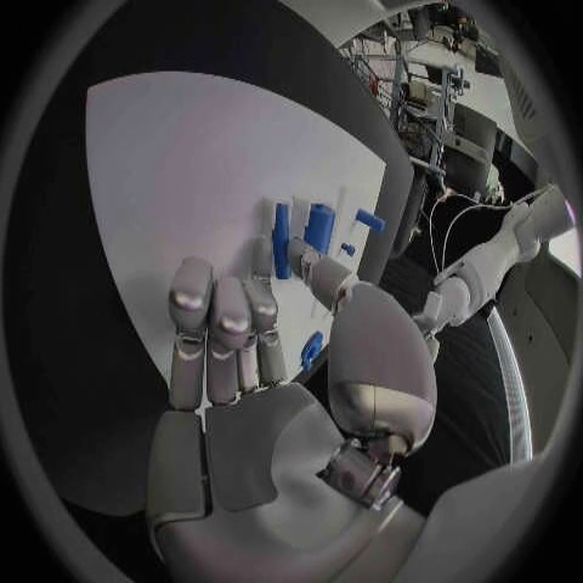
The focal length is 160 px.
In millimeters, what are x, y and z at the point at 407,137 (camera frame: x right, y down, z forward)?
(833, -843, 753)

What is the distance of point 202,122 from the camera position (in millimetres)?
68

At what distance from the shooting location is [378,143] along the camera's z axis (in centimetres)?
20.4

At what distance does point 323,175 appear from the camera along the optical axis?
0.15 metres

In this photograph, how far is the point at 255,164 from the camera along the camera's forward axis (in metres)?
0.10

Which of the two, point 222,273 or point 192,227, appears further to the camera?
point 222,273

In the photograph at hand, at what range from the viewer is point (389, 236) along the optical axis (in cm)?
47.4

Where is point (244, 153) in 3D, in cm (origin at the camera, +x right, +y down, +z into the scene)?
(-2.9, -7.5, 9.5)

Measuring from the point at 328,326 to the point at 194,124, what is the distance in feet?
1.19

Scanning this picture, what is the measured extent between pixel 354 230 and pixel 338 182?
3.66 inches

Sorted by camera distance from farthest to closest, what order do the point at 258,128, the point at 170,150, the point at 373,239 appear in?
the point at 373,239
the point at 258,128
the point at 170,150

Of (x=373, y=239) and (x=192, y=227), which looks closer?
(x=192, y=227)

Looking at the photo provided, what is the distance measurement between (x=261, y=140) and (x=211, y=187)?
0.04 metres

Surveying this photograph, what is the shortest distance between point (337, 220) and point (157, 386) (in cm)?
25.4

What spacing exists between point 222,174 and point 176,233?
43 millimetres

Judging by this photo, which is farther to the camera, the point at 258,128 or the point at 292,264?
the point at 292,264

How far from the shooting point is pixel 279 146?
109 millimetres

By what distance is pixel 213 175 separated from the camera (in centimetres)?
8.8

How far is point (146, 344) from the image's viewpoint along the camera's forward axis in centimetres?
9.5

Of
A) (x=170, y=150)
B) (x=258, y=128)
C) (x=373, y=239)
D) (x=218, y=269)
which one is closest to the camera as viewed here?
(x=170, y=150)

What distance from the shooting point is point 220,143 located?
0.267 ft

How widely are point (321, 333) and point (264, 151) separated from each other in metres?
0.29

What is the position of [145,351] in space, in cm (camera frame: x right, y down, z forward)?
(-11.5, 4.0, 9.9)
